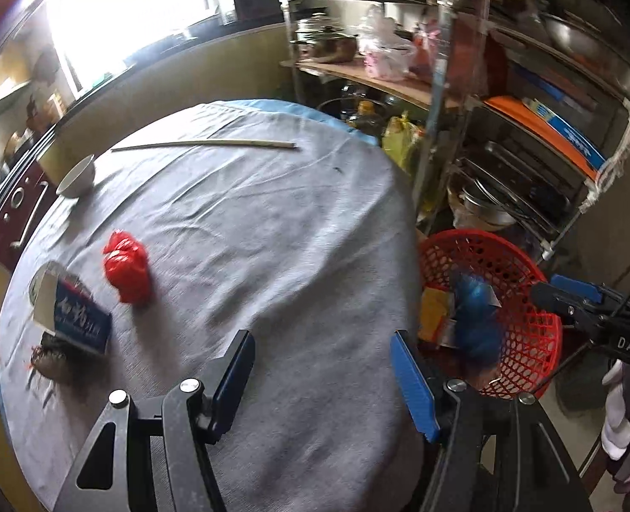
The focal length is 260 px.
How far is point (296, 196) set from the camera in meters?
0.28

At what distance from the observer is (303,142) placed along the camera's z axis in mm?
339

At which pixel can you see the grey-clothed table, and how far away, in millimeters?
[279, 232], 254 millimeters

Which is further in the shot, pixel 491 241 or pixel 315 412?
pixel 491 241

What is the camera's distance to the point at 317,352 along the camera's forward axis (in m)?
0.18

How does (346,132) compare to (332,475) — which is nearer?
(332,475)

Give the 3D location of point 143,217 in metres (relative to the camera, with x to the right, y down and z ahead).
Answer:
(-0.237, -0.055, 0.298)

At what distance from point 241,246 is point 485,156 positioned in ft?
2.12

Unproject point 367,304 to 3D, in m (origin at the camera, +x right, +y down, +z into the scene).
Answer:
(0.041, 0.038, 0.199)

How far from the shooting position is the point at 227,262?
0.24m

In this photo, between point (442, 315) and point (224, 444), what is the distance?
0.958 feet

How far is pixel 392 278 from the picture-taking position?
20.8 centimetres

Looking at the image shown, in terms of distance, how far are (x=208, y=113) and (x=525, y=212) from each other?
733 millimetres

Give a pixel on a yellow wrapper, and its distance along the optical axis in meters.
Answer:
[435,312], 0.309 meters

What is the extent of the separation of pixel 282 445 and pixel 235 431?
37 millimetres

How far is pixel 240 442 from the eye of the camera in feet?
0.48

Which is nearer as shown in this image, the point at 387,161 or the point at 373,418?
the point at 373,418

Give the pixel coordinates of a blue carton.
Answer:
(79, 316)

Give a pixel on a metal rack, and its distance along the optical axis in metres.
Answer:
(447, 105), 0.444 metres

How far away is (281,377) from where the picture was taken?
0.17 m

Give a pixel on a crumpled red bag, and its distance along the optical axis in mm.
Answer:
(128, 270), 198 mm

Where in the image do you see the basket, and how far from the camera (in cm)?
(527,329), 26.4 cm

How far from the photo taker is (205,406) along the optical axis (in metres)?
0.07
